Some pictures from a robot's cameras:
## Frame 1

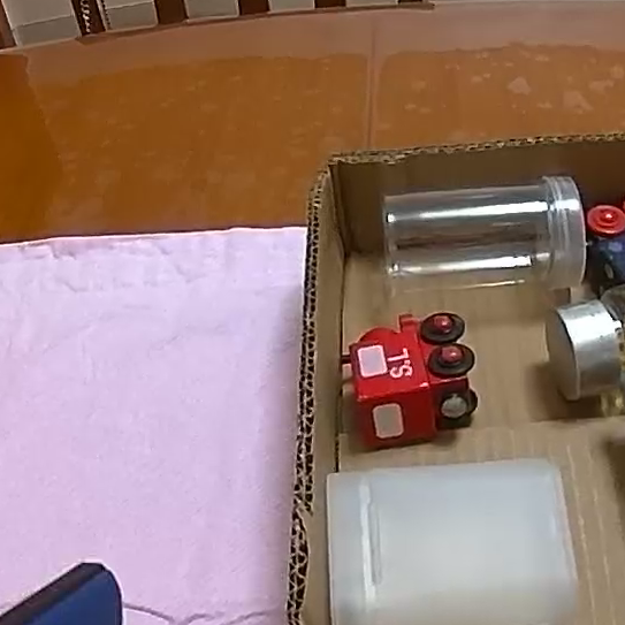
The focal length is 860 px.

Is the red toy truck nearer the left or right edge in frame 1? right
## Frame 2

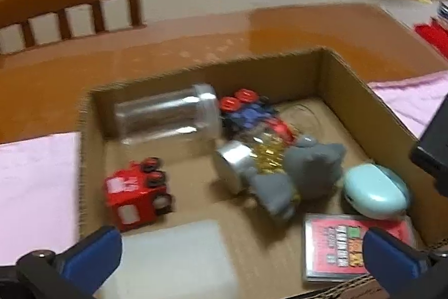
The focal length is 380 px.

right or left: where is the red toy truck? left
